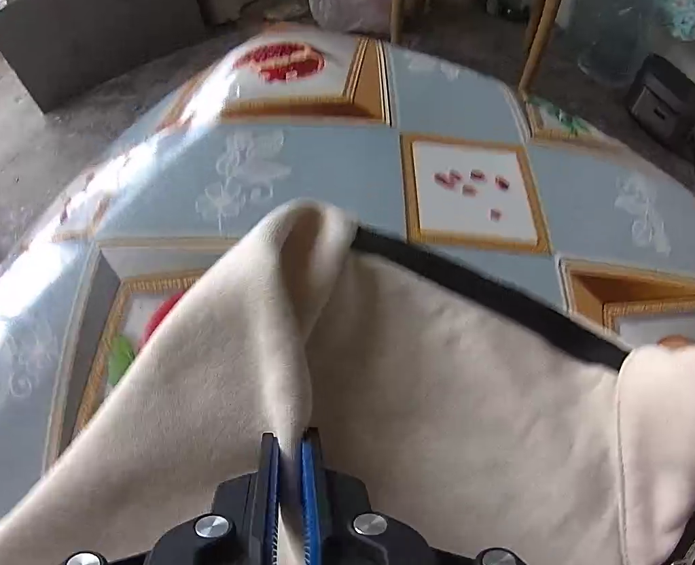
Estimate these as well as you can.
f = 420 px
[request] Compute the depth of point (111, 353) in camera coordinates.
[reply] About 14.2 centimeters from the camera.
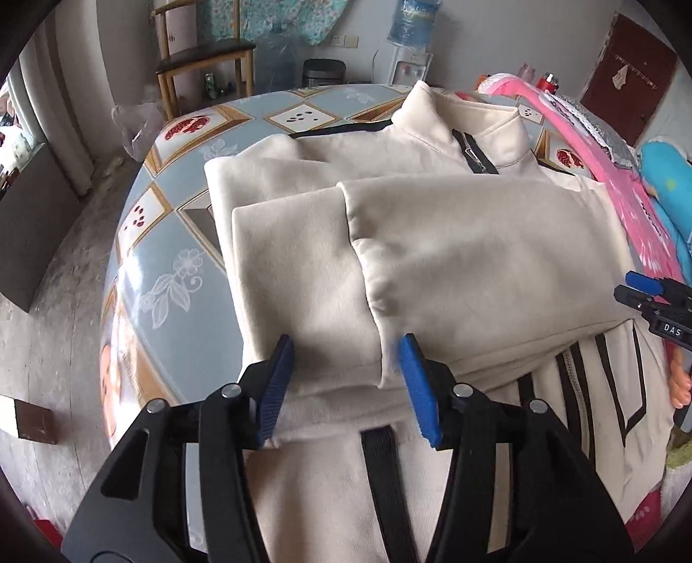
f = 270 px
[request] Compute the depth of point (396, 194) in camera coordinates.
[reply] About 16.5 centimeters from the camera.
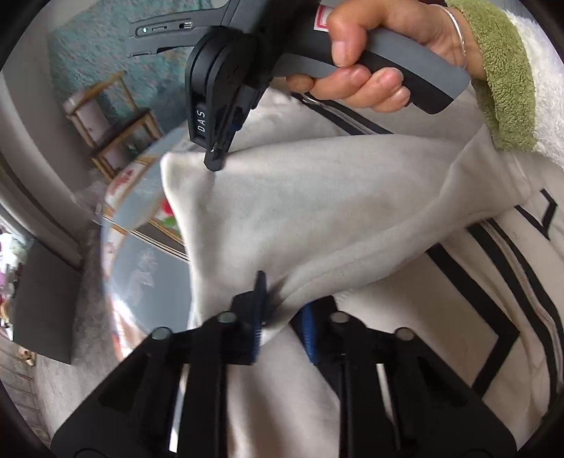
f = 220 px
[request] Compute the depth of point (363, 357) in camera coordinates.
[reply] About 5.6 centimeters from the camera.
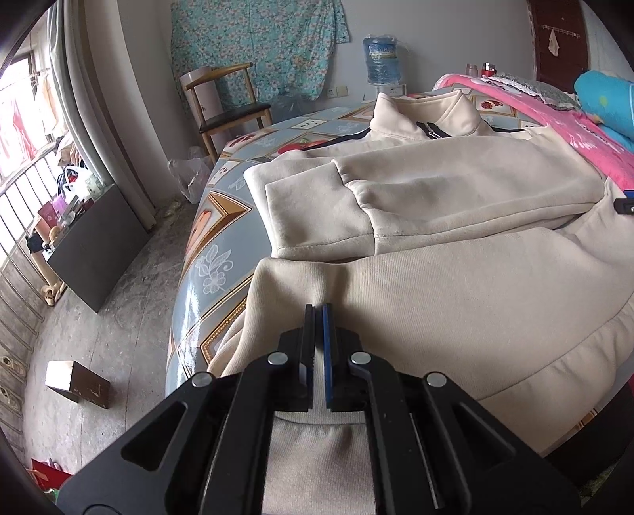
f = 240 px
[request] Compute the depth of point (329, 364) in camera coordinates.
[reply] About 7.4 centimeters from the camera.
